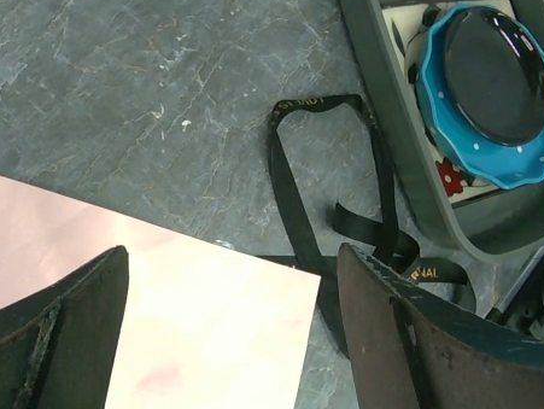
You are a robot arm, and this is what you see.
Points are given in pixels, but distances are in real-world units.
1. Could you work out the distance between the spot at column 378, row 169 and the spot at column 238, row 64? Reply in plain English.
That's roughly 0.174 metres.
2. Could you tell me how far apart the spot at column 522, row 299 and the spot at column 475, row 91 really are? Reply in plain English.
It comes to 0.242 metres.
3. The spot at column 238, row 64 — depth? Reply in plain English.
Somewhere near 0.424 metres.
4. Length of the straight line joining the spot at column 126, row 225 and the spot at column 282, row 50? Reply in plain English.
About 0.223 metres.
5. Between the spot at column 126, row 225 and the spot at column 522, row 299, which is nearer the lens? Reply in plain English.
The spot at column 126, row 225 sits closer.
6. The spot at column 209, row 275 nearer to the lens than the spot at column 282, row 50? (yes/no)
yes
7. Can you tell how far the spot at column 378, row 169 is from the camera? Reply in plain English.
Approximately 0.481 metres.
